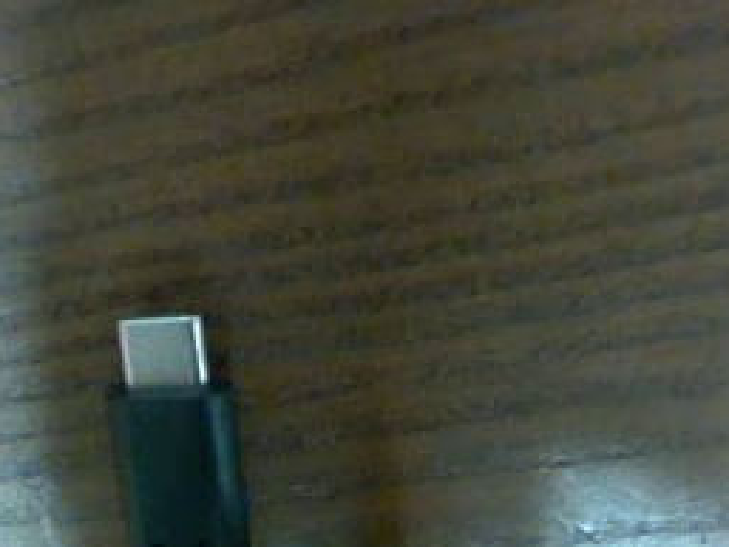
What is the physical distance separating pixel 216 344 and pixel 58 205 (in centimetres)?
1.9

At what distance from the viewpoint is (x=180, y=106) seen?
0.08 meters

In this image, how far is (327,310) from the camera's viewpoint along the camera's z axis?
8.4 centimetres

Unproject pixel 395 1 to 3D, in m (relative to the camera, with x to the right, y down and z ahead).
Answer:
(0.002, -0.022, 0.079)

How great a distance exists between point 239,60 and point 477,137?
2.1 cm

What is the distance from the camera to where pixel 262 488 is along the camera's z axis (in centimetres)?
8.8

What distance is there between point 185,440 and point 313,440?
1.2 cm

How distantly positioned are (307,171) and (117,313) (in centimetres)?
2.2

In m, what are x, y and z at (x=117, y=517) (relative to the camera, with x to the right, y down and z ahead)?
(-0.025, 0.025, 0.089)

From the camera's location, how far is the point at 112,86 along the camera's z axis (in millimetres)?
80

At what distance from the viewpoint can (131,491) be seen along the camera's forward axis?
0.273ft

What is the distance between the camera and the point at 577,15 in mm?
79

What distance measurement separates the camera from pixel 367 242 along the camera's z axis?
8.3cm

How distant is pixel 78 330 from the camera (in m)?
0.09

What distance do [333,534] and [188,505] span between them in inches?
0.60

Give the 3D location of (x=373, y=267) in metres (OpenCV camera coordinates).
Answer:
(0.000, 0.000, 0.084)

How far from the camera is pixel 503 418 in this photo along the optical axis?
0.09 m
